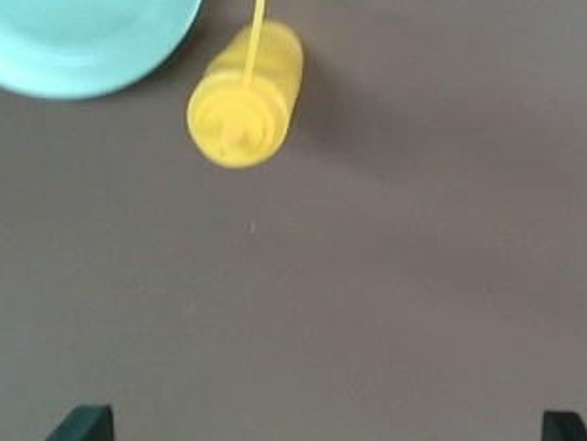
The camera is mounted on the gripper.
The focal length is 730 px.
From where the picture was taken, point [419, 294] is about 54 centimetres away.
Between point [10, 374] and point [250, 198], the distance is 24 centimetres.
From the viewpoint of this photo, point [250, 198] is 52 centimetres away.
Comparing point [540, 55] and point [91, 325], the smaller distance from the camera belongs to point [540, 55].
The scene depth at point [385, 366] is 57 centimetres.
The z-distance from the camera to point [10, 374] is 60 centimetres.
